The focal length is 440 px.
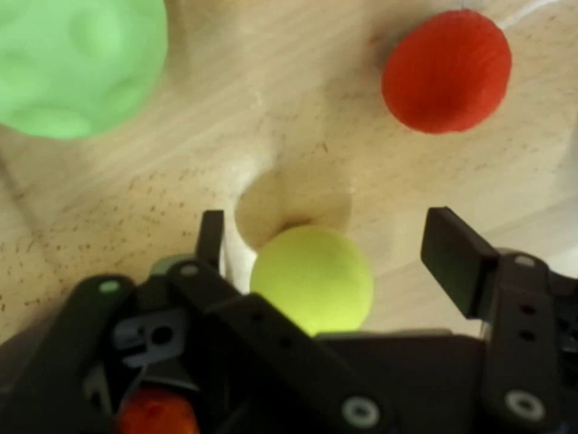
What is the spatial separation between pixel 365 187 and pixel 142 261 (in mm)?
121

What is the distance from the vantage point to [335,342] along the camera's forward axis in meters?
0.09

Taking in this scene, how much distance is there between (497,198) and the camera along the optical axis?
0.24 m

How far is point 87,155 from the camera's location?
0.19 m

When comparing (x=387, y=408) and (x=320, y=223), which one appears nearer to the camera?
(x=387, y=408)

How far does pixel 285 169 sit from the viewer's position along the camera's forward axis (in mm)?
210

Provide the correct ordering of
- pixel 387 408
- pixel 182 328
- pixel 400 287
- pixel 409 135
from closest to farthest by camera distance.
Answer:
pixel 387 408
pixel 182 328
pixel 409 135
pixel 400 287

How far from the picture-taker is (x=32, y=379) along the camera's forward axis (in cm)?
7.6

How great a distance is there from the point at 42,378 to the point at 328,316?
0.13 metres

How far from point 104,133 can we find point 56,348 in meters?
0.12

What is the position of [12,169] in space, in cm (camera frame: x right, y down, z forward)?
(-11.9, -2.1, 18.4)

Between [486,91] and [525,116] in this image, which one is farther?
[525,116]

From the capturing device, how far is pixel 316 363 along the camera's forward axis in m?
0.08

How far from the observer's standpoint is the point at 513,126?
8.64 inches

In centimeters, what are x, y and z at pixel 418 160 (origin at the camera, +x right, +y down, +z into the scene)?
(6.3, -2.8, 22.1)

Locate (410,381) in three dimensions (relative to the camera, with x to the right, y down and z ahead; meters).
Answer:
(0.022, 0.030, 0.082)

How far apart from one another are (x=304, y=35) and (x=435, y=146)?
86 mm

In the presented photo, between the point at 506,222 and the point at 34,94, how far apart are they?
9.53 inches

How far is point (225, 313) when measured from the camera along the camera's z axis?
8.9 centimetres

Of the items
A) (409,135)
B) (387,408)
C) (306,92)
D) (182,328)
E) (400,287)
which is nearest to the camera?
(387,408)

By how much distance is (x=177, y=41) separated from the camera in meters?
0.17

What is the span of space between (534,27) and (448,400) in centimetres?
17.4

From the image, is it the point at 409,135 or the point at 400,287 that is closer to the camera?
the point at 409,135
